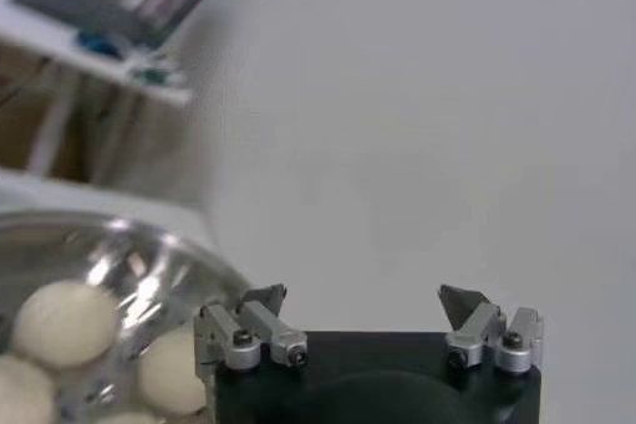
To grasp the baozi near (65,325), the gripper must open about 8.0 cm.
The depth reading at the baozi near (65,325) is 33.1 cm.
